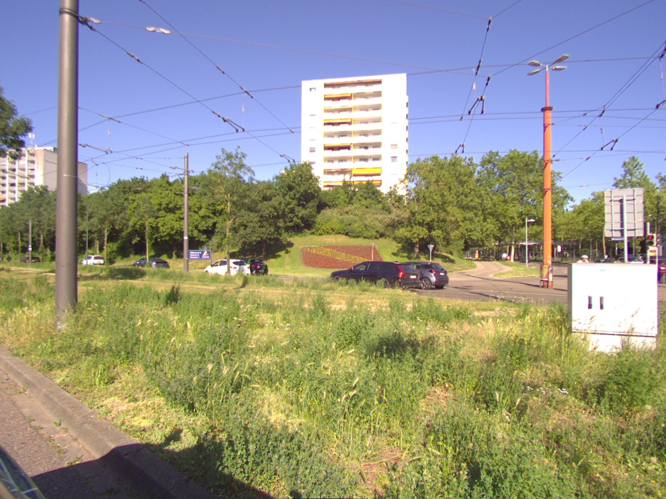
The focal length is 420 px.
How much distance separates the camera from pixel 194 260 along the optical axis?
148 feet

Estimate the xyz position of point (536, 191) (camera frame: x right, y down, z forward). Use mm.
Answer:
(36739, -10266, 75785)

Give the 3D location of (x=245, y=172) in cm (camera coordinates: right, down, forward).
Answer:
(-514, -437, 2417)

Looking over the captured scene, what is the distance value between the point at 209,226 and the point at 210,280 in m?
35.3

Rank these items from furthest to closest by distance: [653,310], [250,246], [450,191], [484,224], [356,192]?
1. [484,224]
2. [356,192]
3. [450,191]
4. [250,246]
5. [653,310]

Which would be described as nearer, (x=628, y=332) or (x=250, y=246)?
(x=628, y=332)

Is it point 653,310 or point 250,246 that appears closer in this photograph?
point 653,310

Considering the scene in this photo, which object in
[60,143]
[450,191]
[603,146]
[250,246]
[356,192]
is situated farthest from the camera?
[356,192]

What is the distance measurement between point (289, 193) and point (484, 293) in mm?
35571

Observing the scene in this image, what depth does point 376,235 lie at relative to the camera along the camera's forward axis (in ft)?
173

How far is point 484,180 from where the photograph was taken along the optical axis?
241 feet

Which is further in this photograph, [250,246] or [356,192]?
[356,192]

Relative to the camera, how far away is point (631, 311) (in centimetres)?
646

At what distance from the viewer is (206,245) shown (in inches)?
2167

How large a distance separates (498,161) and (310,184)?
38575 millimetres

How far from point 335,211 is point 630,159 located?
3906 centimetres

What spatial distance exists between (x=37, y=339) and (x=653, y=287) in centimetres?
926

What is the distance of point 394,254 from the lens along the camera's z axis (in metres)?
49.2

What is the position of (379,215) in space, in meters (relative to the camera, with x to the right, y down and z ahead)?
(6.44, -4.59, 57.57)

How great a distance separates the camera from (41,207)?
51.6 meters

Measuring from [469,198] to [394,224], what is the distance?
24336mm

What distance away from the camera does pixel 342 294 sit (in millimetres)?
17225

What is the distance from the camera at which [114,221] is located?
36947 millimetres
